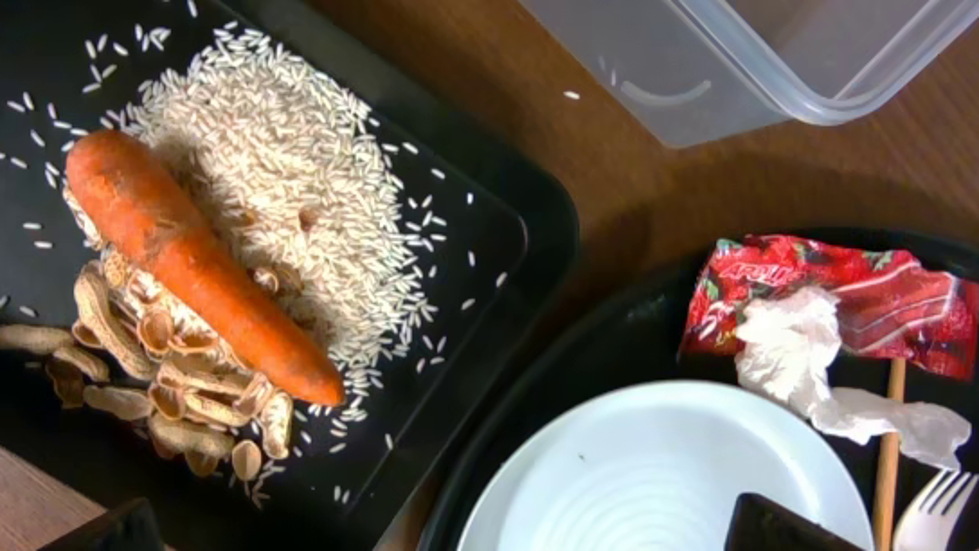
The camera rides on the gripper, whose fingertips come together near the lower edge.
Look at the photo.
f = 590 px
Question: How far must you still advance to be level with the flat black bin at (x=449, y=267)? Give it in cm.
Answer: 16.2 cm.

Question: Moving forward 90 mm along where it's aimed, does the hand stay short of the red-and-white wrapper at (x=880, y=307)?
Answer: Yes.

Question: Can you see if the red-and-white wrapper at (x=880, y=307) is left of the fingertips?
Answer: No.

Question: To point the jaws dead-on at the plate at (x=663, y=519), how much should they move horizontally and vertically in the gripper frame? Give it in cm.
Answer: Right: 9.8 cm, then down: 12.4 cm.

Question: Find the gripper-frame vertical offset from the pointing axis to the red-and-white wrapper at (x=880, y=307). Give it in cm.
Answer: Down: 3.4 cm.

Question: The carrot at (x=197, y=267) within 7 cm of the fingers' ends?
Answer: No.

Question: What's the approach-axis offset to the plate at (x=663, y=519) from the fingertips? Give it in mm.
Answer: 127 mm.

